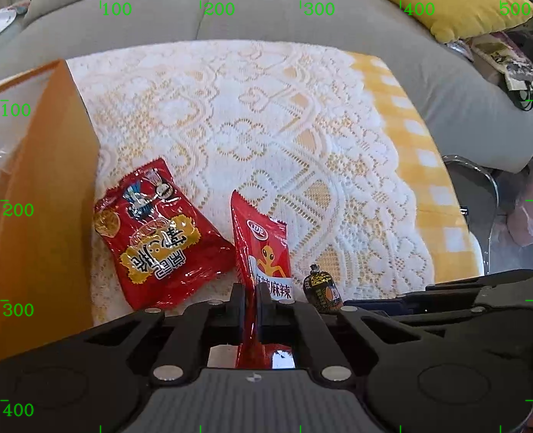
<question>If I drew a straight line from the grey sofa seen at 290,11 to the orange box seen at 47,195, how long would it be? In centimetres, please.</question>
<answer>58</answer>
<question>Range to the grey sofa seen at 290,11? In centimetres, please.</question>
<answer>50</answer>
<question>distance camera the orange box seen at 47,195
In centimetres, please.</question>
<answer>15</answer>
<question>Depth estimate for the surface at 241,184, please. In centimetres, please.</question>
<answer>26</answer>
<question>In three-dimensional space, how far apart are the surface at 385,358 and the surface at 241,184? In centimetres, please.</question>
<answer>22</answer>
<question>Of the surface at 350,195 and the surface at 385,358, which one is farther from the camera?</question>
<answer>surface at 350,195</answer>
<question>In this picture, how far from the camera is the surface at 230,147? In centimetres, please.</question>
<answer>28</answer>
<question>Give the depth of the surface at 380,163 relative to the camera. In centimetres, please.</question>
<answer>29</answer>
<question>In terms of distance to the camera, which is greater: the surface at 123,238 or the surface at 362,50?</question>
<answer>surface at 362,50</answer>
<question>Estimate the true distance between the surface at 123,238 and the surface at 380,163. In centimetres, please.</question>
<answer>26</answer>
